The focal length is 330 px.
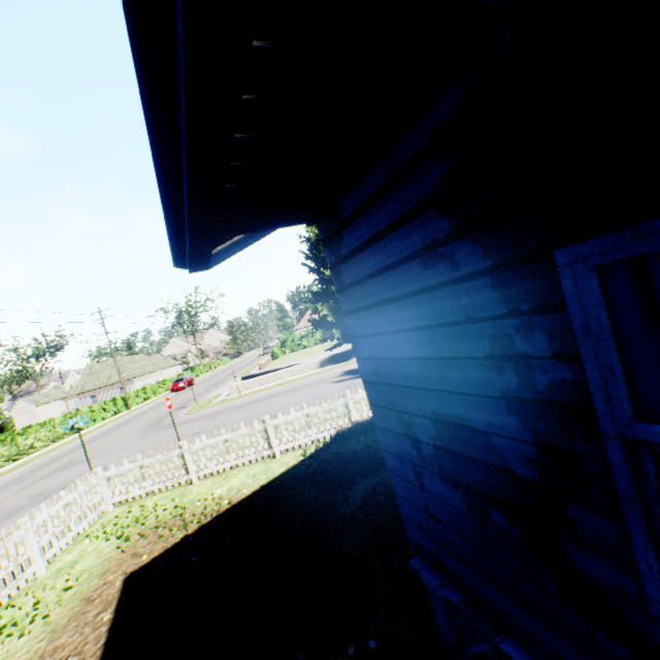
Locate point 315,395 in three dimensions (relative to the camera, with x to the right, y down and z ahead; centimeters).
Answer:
(-76, 332, 1673)

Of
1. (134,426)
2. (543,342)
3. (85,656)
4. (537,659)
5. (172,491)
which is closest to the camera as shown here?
(543,342)

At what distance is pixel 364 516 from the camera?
5770 mm

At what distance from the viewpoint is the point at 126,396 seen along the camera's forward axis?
36812 millimetres

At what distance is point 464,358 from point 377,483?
18.2ft

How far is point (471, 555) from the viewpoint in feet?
8.06

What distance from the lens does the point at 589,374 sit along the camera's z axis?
136 cm

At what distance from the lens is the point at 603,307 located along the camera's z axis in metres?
1.29

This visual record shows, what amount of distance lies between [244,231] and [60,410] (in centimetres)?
9135

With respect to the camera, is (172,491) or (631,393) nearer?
(631,393)

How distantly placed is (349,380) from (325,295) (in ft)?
32.3

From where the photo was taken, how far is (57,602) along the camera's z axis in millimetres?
5898

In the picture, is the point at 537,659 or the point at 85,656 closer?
the point at 537,659

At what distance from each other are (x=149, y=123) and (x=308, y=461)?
872 centimetres

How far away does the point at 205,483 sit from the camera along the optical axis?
9453 mm

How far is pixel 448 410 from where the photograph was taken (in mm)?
2242

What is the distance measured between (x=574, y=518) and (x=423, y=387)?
1078 millimetres

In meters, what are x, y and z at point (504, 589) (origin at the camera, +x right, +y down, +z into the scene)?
(1.18, 1.75, 2.23)

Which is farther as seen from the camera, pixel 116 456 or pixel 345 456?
pixel 116 456

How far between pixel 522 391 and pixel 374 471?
6238 millimetres

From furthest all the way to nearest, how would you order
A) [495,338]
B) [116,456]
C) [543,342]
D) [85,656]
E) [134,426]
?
1. [134,426]
2. [116,456]
3. [85,656]
4. [495,338]
5. [543,342]

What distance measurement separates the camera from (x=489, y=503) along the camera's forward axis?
6.99 feet

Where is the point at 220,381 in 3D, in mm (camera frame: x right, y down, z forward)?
(-13677, 6357, 41094)
